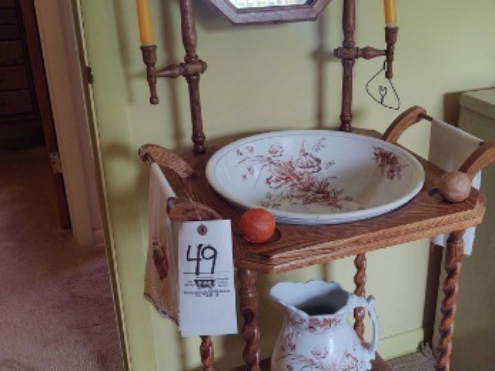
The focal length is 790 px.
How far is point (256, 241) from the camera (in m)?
1.23
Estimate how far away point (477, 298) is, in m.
1.88
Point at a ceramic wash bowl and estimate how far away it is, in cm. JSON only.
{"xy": [314, 176], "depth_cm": 158.3}
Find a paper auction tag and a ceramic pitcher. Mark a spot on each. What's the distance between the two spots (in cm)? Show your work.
Paper auction tag: at (206, 278), depth: about 123.5 cm
Ceramic pitcher: at (320, 353), depth: about 152.1 cm
Difference in the image plane: about 25.9 cm
Depth difference = 152.1 - 123.5 = 28.6 cm
Total distance = sqrt(difference in the image plane^2 + depth difference^2) = sqrt(25.9^2 + 28.6^2) = 38.6 cm
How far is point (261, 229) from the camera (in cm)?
122.2
